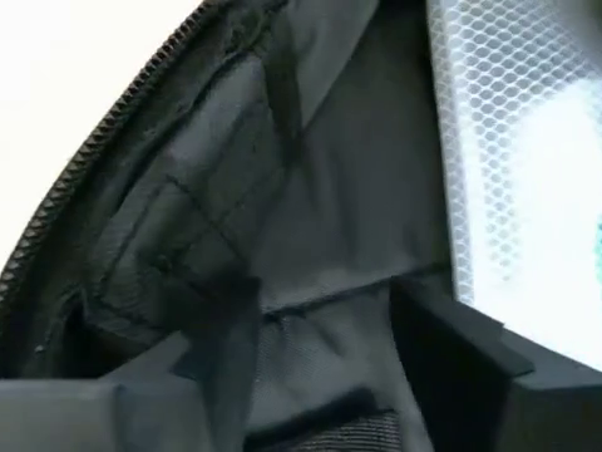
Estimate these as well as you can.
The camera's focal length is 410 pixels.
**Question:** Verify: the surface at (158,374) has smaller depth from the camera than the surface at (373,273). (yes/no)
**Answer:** Yes

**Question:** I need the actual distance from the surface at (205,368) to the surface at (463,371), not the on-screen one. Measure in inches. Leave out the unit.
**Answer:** 1.7

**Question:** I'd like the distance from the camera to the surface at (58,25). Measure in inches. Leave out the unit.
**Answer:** 4.7

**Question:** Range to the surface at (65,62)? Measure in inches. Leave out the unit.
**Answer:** 4.6

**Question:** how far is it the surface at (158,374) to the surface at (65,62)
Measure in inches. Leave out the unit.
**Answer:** 4.1

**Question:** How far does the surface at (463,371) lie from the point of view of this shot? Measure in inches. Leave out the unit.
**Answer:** 2.8

